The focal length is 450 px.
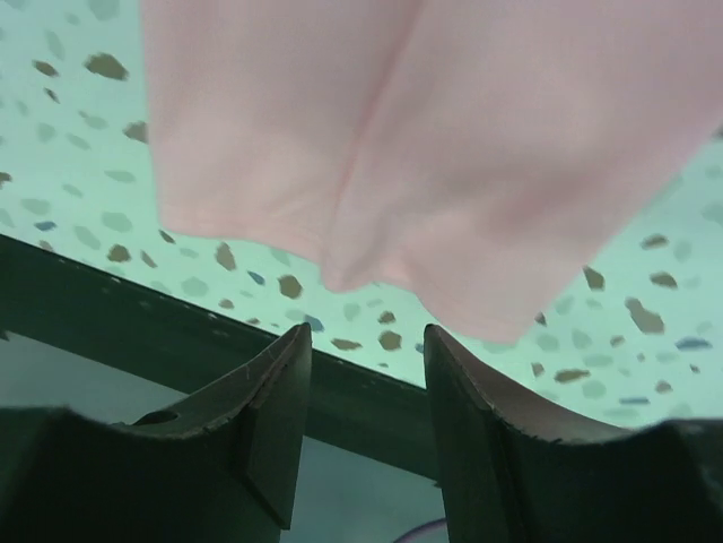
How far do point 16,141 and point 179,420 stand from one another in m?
0.24

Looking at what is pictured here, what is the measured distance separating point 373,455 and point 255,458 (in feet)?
1.05

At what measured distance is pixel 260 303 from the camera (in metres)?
0.28

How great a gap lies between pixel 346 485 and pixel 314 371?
17.9 centimetres

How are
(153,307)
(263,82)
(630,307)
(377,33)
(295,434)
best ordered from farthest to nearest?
(153,307)
(630,307)
(263,82)
(377,33)
(295,434)

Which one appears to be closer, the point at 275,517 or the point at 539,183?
the point at 275,517

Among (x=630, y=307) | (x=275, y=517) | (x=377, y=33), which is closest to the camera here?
(x=275, y=517)

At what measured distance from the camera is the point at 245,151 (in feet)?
0.68

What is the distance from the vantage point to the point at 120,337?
329 millimetres

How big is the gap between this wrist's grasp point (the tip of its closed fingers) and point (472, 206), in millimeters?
89

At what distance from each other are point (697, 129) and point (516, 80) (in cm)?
6.9

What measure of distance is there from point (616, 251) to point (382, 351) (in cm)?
14.8

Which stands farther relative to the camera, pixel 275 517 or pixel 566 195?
pixel 566 195

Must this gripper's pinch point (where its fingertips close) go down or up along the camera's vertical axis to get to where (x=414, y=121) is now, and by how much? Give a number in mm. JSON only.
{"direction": "up", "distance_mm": 82}

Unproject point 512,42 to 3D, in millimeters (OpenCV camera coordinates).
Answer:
(50, -83, 156)

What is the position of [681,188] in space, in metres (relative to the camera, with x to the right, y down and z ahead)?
(0.127, -0.037, 0.179)

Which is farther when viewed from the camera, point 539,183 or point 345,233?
point 345,233

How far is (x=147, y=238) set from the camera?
0.26 metres

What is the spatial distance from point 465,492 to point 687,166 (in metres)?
0.16

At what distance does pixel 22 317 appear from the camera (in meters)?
0.34

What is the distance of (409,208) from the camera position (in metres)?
0.21

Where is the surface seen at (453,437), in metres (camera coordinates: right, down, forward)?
(0.019, 0.036, 0.099)

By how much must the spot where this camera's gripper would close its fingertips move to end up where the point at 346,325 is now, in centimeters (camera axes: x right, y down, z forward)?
(-1.4, 1.1, 12.8)

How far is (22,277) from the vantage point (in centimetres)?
30.4

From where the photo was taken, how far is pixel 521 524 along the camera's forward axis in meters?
0.06

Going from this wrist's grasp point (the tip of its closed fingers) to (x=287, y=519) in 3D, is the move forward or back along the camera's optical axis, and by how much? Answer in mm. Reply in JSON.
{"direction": "back", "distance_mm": 40}

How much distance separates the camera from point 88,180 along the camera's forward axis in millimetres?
237
